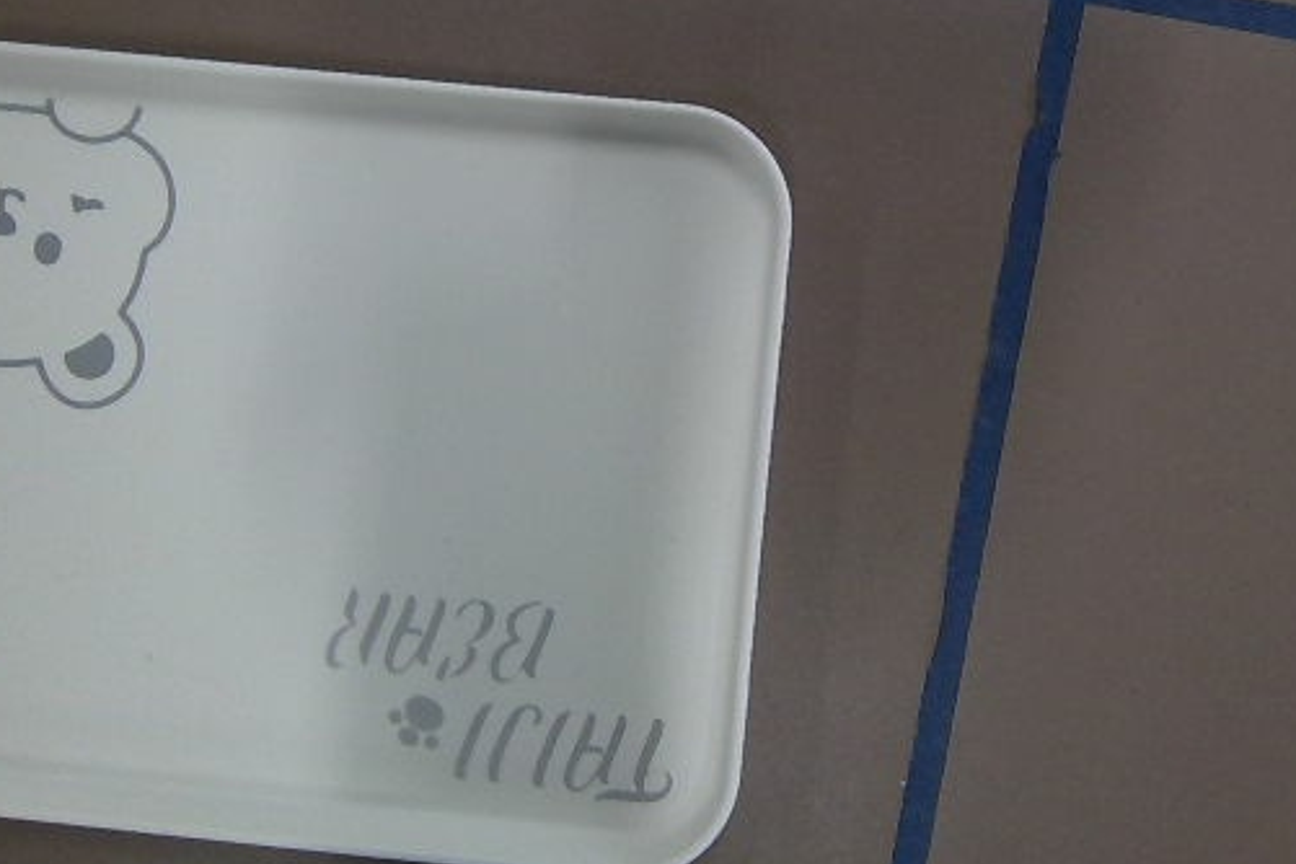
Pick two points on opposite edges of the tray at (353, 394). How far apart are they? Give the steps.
Real size ≈ 22.6 cm
Edges: (292, 845), (363, 77)
Size in the image = sqrt((363 - 292)^2 + (845 - 77)^2) = 771 px
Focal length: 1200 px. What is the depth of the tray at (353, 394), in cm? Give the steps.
Distance = focal length * real size / size in the image = 1200 * 22.6 / 771 = 35.2 cm
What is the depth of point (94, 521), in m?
0.35
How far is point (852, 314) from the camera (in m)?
0.35
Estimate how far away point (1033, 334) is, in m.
0.35
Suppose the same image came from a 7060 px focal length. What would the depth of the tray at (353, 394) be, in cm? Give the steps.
Distance = focal length * real size / size in the image = 7060 * 22.6 / 771 = 206.9 cm
